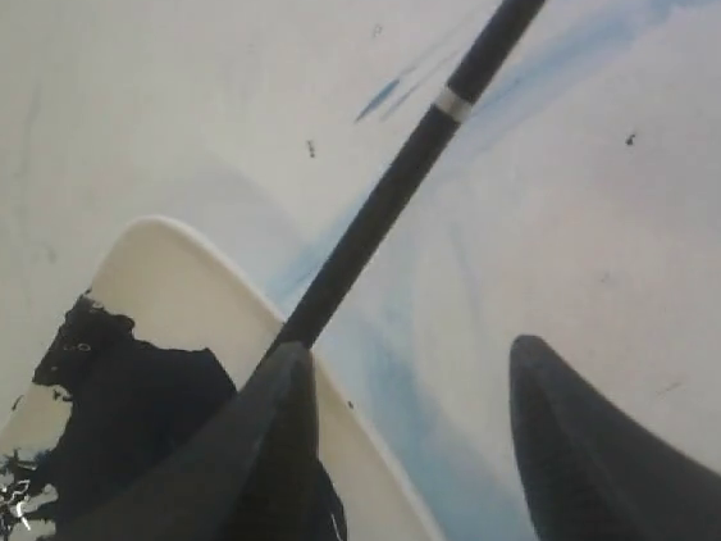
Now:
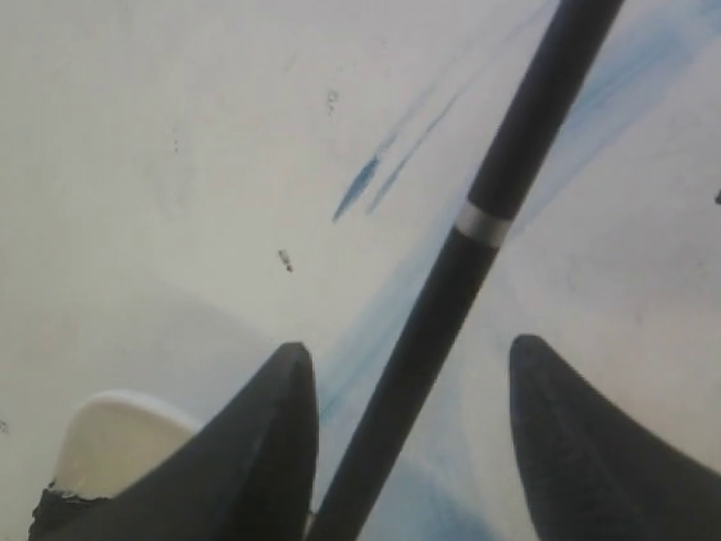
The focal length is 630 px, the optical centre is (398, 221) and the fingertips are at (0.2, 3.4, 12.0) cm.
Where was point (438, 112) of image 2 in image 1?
[450, 52]
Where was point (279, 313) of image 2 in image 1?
[296, 189]
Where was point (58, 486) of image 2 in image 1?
[92, 294]
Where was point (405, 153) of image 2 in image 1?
[419, 79]
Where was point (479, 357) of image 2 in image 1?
[435, 237]
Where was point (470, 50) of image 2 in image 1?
[483, 10]
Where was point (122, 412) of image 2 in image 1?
[161, 231]
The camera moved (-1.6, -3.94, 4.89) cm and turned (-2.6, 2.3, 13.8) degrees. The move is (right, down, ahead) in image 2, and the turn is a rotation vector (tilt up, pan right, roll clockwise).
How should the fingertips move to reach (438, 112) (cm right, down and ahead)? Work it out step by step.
Match in image 1: (450, 52)
Lens distortion: small
Without the rotation = (450, 52) rotated by (2.6, -2.3, -13.8) degrees = (380, 17)
Disparity in y = 17 - 112 = -95 px
Pixels from centre = 17 - 221 = -204 px
Depth = (focal length × move down - pixels from centre × move ahead) / disparity = (630 × (-3.94) - (-204) × 4.89) / (-95) = (-2482.2 - (-997.56)) / (-95) = -1484.64 / (-95) = 15.6 cm
Right of the camera = (x - centre x) × depth / focal length = (438 - 398) × 15.6 / 630 = 1.0 cm
Down from the camera = (y - centre y) × depth / focal length = (112 - 221) × 15.6 / 630 = -2.7 cm
From the fingertips = (right, down, depth) - fingertips = (1.0, -2.7, 15.6) - (0.2, 3.4, 12.0) = (0.8, -6.1, 3.6) cm
Would the fingertips close on that exact spot? no
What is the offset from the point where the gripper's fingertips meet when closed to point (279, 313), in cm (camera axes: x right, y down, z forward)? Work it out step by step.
Match in image 1: (296, 189)
Lens distortion: small
Without the rotation = (296, 189) rotated by (2.6, -2.3, -13.8) degrees = (262, 189)
Disparity in y = 189 - 313 = -124 px
Pixels from centre = 189 - 221 = -32 px
Depth = (focal length × move down - pixels from centre × move ahead) / disparity = (630 × (-3.94) - (-32) × 4.89) / (-124) = (-2482.2 - (-156.48)) / (-124) = -2325.72 / (-124) = 18.8 cm
Right of the camera = (x - centre x) × depth / focal length = (279 - 398) × 18.8 / 630 = -3.6 cm
Down from the camera = (y - centre y) × depth / focal length = (313 - 221) × 18.8 / 630 = 2.7 cm
From the fingertips = (right, down, depth) - fingertips = (-3.6, 2.7, 18.8) - (0.2, 3.4, 12.0) = (-3.8, -0.7, 6.8) cm
Would the fingertips close on that exact spot? no
